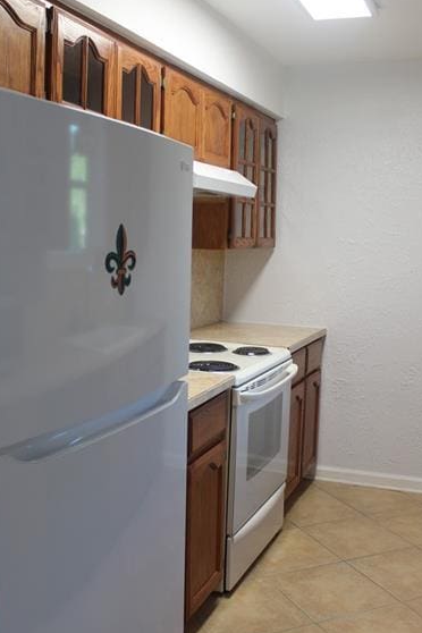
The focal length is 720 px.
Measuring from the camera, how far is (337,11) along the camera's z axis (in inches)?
117

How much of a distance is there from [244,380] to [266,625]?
0.89 m

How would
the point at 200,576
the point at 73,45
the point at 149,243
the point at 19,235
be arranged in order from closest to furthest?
1. the point at 19,235
2. the point at 149,243
3. the point at 73,45
4. the point at 200,576

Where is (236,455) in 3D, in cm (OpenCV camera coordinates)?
(10, 53, 273)

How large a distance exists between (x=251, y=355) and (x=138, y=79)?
130cm

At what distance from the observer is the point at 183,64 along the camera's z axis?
2.77 metres

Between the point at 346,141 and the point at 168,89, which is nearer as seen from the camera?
the point at 168,89

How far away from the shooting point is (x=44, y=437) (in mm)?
1246

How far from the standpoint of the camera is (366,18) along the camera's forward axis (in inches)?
122

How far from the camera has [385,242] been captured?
401 centimetres

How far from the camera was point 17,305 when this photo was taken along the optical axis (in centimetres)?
114

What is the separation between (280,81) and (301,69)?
15 centimetres

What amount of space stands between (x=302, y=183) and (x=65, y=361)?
3.13 m

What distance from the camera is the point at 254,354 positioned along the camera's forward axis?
3232 millimetres

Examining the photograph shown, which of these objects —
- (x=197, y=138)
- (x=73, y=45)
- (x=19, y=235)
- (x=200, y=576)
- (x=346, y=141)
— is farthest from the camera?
(x=346, y=141)

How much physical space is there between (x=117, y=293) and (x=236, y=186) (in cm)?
172

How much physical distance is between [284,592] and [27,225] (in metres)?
2.20

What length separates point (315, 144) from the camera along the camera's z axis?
4113 mm

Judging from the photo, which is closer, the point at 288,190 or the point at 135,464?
the point at 135,464

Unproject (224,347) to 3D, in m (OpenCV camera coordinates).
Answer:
(0.06, 0.15, 3.40)

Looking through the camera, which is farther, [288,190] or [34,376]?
[288,190]

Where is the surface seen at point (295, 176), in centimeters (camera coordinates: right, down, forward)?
(49, -81, 417)

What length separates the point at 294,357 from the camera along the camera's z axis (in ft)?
11.8
